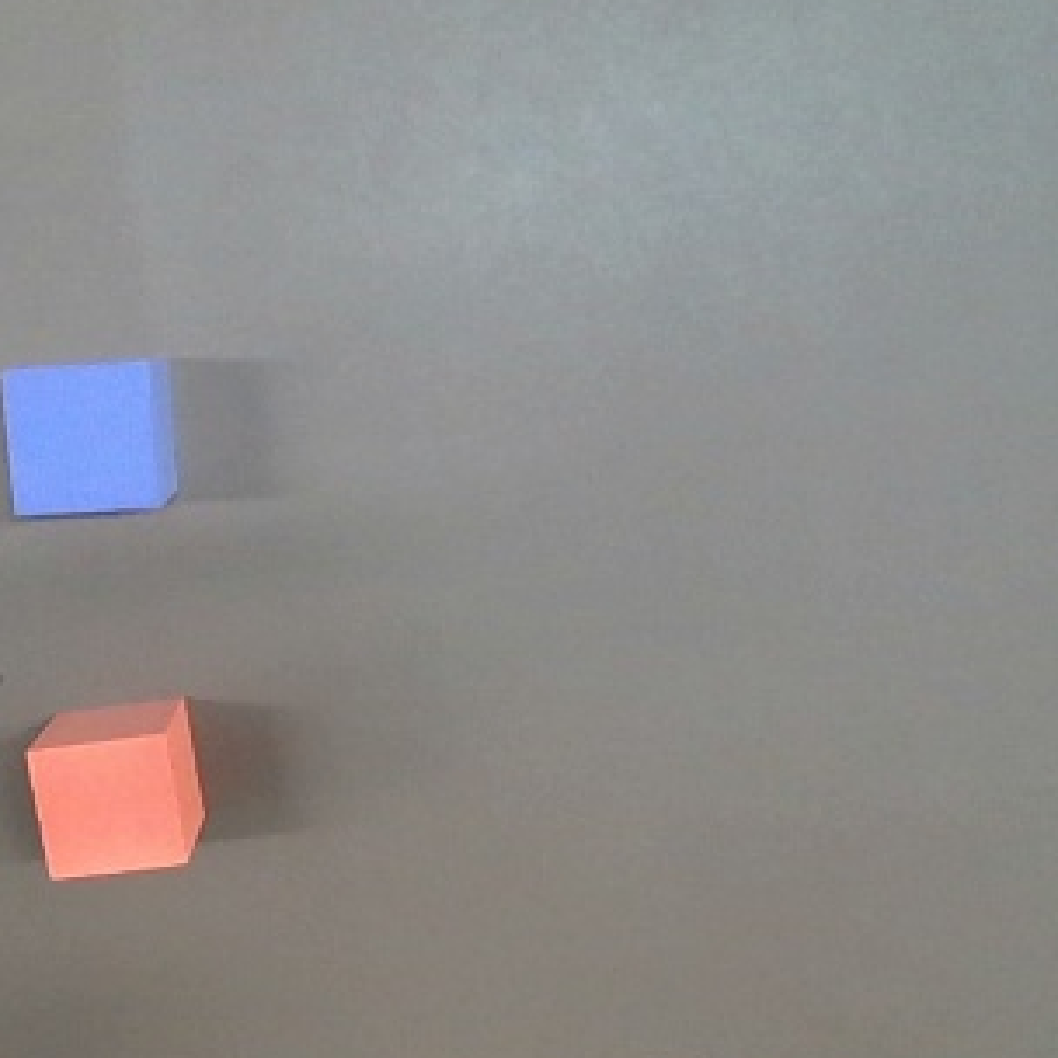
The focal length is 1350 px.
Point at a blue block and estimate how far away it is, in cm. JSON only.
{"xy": [92, 426], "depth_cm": 54.8}
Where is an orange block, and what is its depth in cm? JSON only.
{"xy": [113, 767], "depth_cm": 57.6}
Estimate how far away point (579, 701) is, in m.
0.629
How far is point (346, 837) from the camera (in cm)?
64.9
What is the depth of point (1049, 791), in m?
0.630
